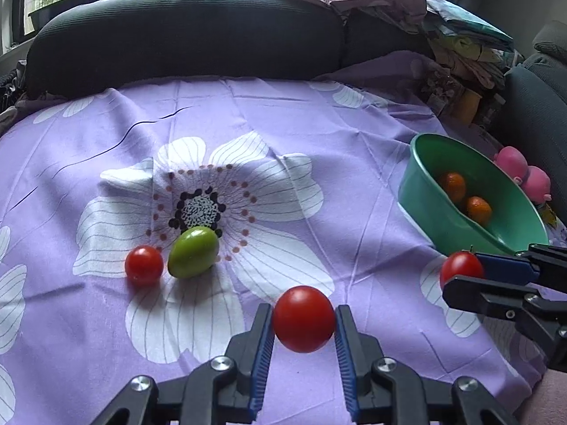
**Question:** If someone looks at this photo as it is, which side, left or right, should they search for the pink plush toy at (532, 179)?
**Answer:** Right

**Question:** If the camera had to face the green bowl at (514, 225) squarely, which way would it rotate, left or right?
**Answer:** Right

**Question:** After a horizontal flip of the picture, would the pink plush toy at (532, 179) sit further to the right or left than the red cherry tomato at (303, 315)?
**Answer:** Left

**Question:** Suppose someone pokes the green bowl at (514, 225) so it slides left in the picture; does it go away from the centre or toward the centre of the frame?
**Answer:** Toward the centre

